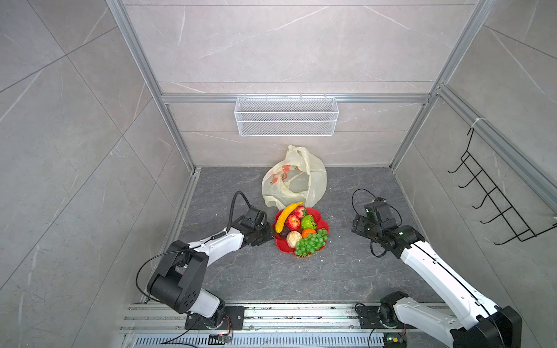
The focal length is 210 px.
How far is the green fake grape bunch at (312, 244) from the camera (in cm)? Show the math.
Physical size: about 16.2 cm
Edge pixels: (295, 253), (329, 234)
Size in the image = sqrt((329 - 295)^2 + (253 - 234)^2) = 39 px
Distance = focal length * physical size / size in the image = 210 * 16.2 / 39 = 87.2 cm
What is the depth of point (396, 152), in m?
1.190
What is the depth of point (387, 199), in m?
1.093
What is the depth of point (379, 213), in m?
0.602
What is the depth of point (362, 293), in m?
0.808
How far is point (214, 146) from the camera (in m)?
1.143
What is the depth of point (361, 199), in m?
1.087
